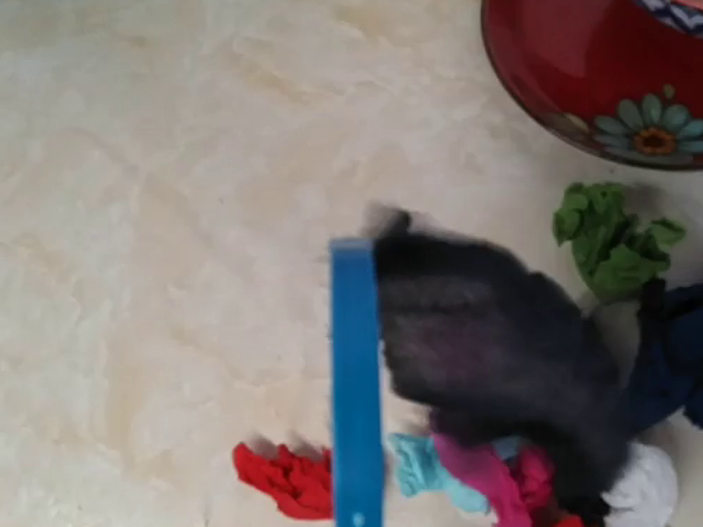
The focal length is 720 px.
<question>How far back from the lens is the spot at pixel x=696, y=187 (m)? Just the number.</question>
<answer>0.278</answer>
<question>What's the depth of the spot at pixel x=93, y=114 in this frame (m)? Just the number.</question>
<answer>0.379</answer>
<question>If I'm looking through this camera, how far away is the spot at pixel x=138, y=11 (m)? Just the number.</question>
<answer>0.398</answer>
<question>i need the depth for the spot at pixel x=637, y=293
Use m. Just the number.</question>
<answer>0.258</answer>
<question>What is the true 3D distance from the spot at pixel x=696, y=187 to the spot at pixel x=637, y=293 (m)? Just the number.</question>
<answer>0.058</answer>
